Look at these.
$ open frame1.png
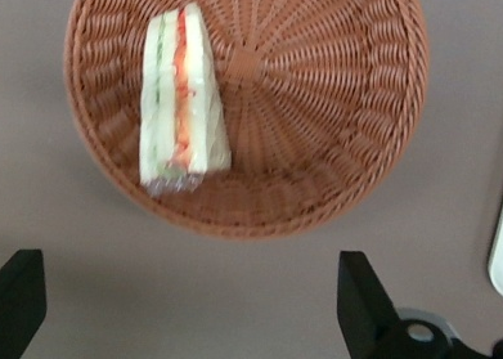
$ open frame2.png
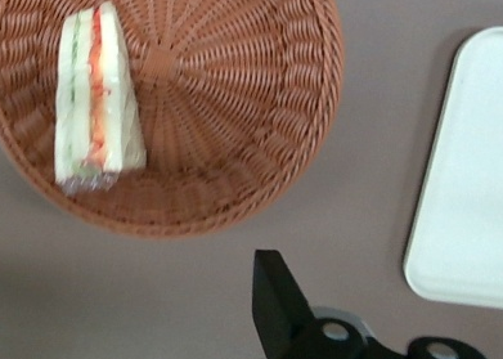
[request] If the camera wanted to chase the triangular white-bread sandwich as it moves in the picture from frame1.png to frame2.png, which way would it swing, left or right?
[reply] left
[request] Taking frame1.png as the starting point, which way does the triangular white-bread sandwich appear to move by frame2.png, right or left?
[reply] left
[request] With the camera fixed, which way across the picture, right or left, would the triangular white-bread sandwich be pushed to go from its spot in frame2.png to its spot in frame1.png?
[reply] right
